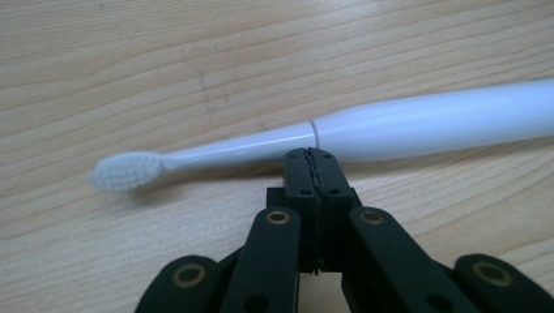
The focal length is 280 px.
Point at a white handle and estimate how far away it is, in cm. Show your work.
Pixel: (473, 118)
Edge pixels: (432, 95), (440, 151)
Apparent size = sqrt((440 - 432)^2 + (151 - 95)^2) = 57 px
Real size ≈ 2.4 cm
Distance from the camera = focal length * real size / apparent size = 280 * 2.4 / 57 = 11.8 cm
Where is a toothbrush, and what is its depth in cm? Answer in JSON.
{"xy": [443, 121], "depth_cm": 11.3}
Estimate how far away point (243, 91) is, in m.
0.134
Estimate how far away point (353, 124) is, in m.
0.104
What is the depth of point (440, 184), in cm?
12.2
